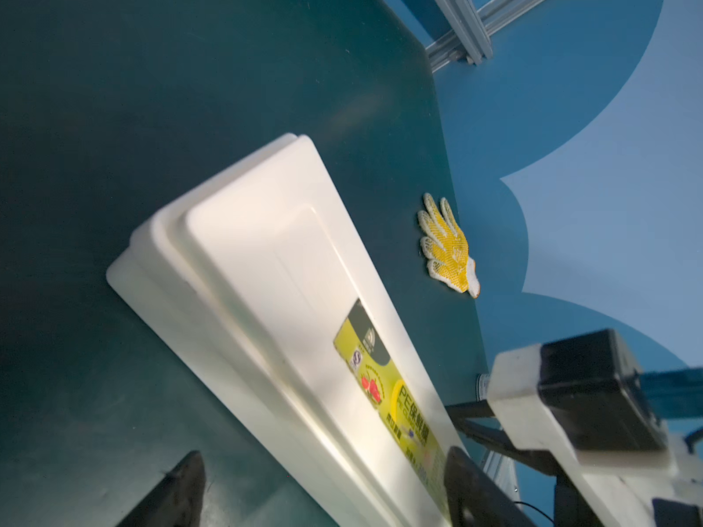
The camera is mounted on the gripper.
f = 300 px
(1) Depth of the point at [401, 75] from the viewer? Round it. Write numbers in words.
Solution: forty-eight centimetres
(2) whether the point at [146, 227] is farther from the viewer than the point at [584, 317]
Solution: no
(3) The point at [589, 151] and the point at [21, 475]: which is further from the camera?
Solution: the point at [589, 151]
